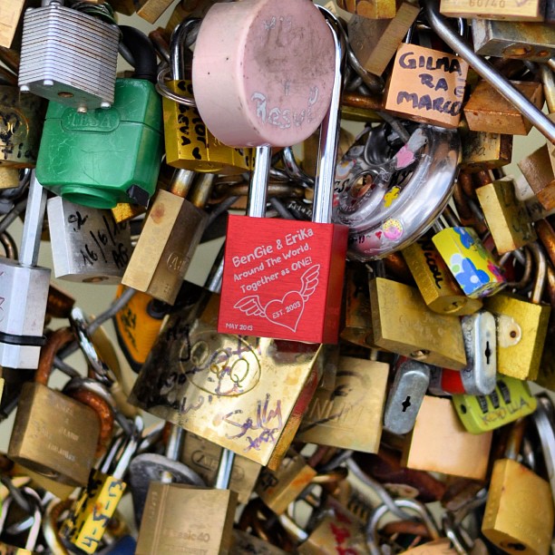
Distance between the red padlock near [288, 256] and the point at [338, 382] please 9.6cm
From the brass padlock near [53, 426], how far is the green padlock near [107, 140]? 11.4cm
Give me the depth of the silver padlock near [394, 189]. 46.0cm
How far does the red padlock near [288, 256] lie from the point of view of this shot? 44.3cm
